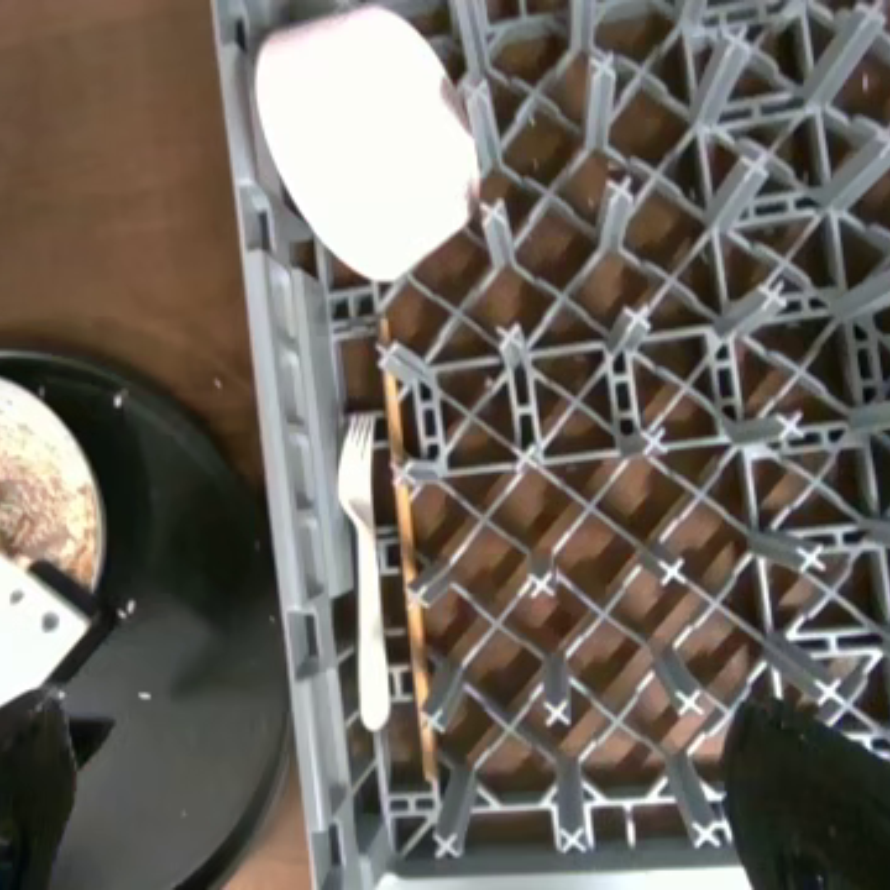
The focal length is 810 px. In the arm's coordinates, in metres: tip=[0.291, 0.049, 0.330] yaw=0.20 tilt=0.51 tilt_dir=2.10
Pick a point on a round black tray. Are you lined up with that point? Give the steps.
Round black tray: pixel (186, 671)
Spot straight below the gripper: (518, 544)
Gap right in the image ≈ -0.187 m
Gap up in the image ≈ -0.076 m
Image right, in the arm's axes = (cos(yaw), sin(yaw)) = (cos(0.20), sin(0.20)) = (0.980, 0.199)
Image up, in the arm's axes = (-sin(yaw), cos(yaw)) = (-0.199, 0.980)
Move = gap right × image right + gap up × image up = -0.187 × (0.980, 0.199) + (-0.076) × (-0.199, 0.980) = (-0.168, -0.112) m
Goal = tip + move = (0.291, 0.049) + (-0.168, -0.112) = (0.123, -0.063) m
Length of the move = √((-0.168)² + (-0.112)²) = 0.202 m
Lined up (within 0.02 m)? 0.202 ≥ 0.02, so no
